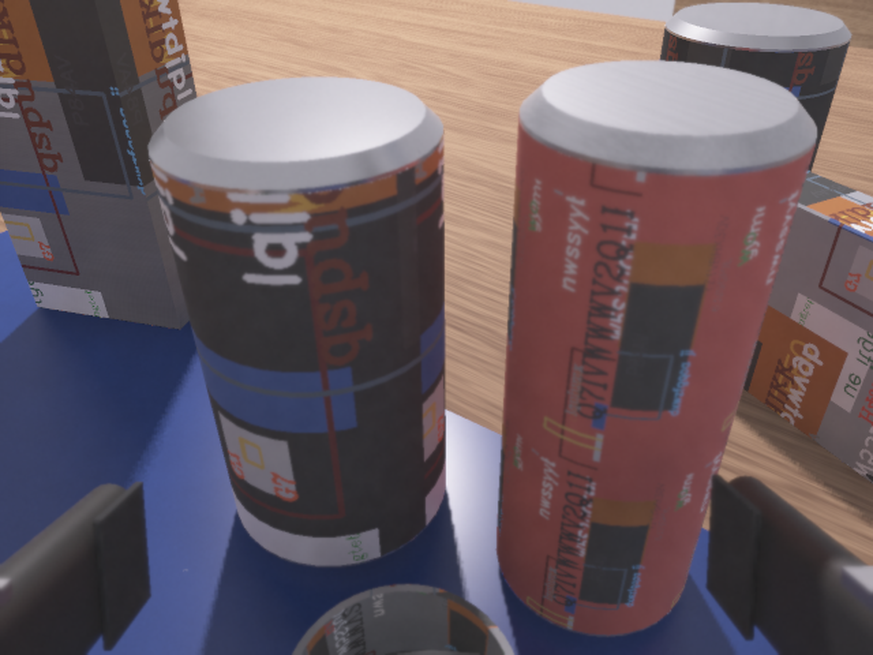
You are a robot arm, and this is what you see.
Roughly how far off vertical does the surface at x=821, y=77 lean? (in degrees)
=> 0 deg
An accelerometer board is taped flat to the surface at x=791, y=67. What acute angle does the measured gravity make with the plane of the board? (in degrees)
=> 0 deg
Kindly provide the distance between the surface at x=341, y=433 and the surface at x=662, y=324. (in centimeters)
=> 8.2 centimetres
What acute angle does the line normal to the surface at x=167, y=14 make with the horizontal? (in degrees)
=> 0 deg
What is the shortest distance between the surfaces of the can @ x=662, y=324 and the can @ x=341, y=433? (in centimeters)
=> 1.9 centimetres
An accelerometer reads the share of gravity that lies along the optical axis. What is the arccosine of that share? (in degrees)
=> 55 deg
